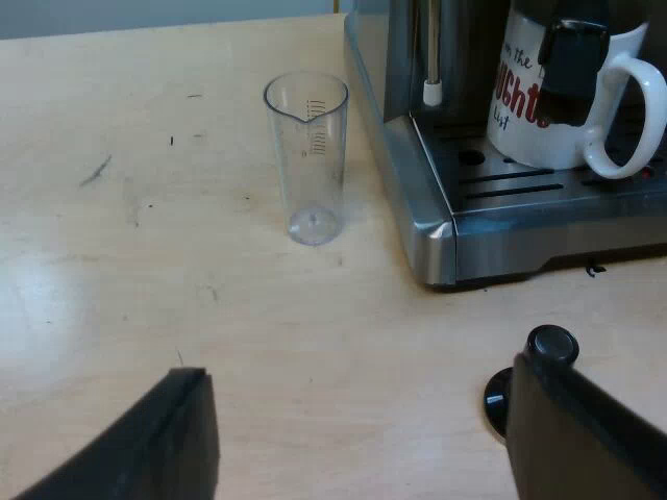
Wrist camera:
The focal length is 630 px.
Query: What is the true 3D distance from the spot at pixel column 416, row 222 to the spot at pixel column 161, row 217 in cm? Leave out the unit.
Result: 19.5
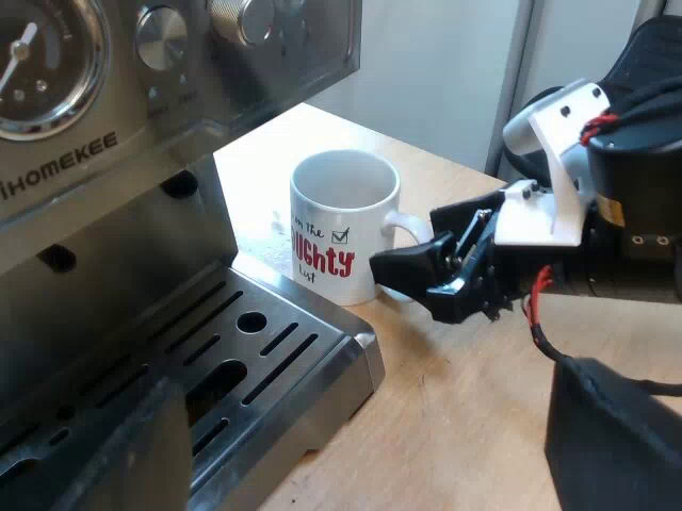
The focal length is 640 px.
Query: What is the true 3D distance from the spot at pixel column 123, row 121 to the spot at pixel column 575, row 319 in cm? Leave out the unit.
Result: 39.8
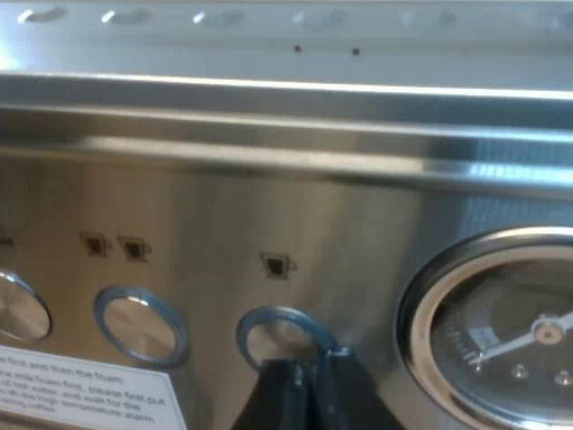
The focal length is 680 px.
Query: What is the true 3D distance from the spot at pixel column 534, row 78 to the spot at pixel column 45, row 125 in cm? Leave out the unit.
Result: 7.6
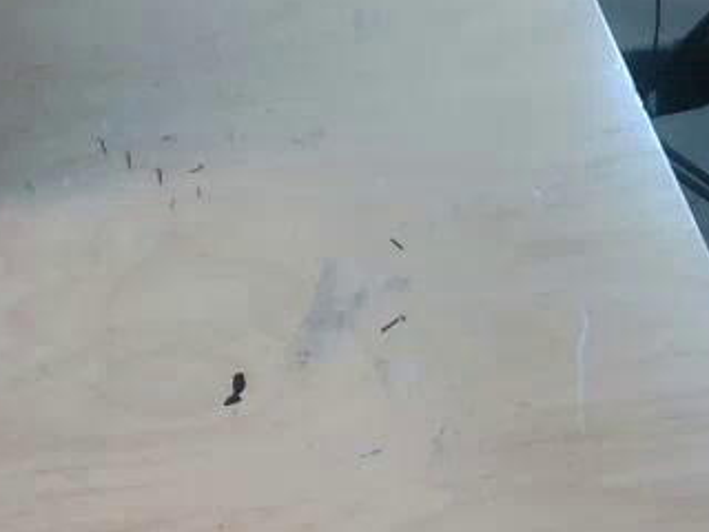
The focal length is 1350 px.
Query: What is the true 3D distance from the spot at pixel column 94, row 479 to the spot at pixel column 601, row 282 in cm? Leave out the unit.
Result: 17.6
